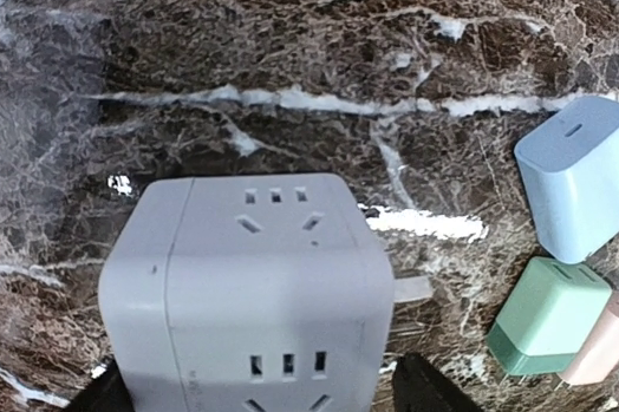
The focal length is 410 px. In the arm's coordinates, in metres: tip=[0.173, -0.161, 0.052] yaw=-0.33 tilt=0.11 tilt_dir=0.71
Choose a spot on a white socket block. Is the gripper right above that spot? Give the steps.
White socket block: pixel (247, 285)
Spot straight below the gripper: (272, 378)
Gap right in the picture ≈ -0.005 m
Gap up in the picture ≈ 0.039 m
Picture right, in the arm's axes = (cos(yaw), sin(yaw)) = (cos(-0.33), sin(-0.33)) = (0.946, -0.324)
Picture up, in the arm's axes = (-sin(yaw), cos(yaw)) = (0.324, 0.946)
Move = gap right × picture right + gap up × picture up = -0.005 × (0.946, -0.324) + 0.039 × (0.324, 0.946) = (0.008, 0.039) m
Goal = tip + move = (0.173, -0.161) + (0.008, 0.039) = (0.181, -0.122) m
Length of the move = √(0.008² + 0.039²) = 0.040 m
Lined up (within 0.02 m)? 0.040 ≥ 0.02, so no
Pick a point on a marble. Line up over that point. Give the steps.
Marble: pixel (105, 37)
Spot straight below the gripper: (272, 378)
Gap right in the picture ≈ -0.043 m
Gap up in the picture ≈ 0.082 m
Picture right, in the arm's axes = (cos(yaw), sin(yaw)) = (cos(-0.33), sin(-0.33)) = (0.946, -0.324)
Picture up, in the arm's axes = (-sin(yaw), cos(yaw)) = (0.324, 0.946)
Move = gap right × picture right + gap up × picture up = -0.043 × (0.946, -0.324) + 0.082 × (0.324, 0.946) = (-0.014, 0.092) m
Goal = tip + move = (0.173, -0.161) + (-0.014, 0.092) = (0.159, -0.069) m
Length of the move = √((-0.014)² + 0.092²) = 0.093 m
Lined up to begin with (within 0.02 m)? 0.093 ≥ 0.02, so no
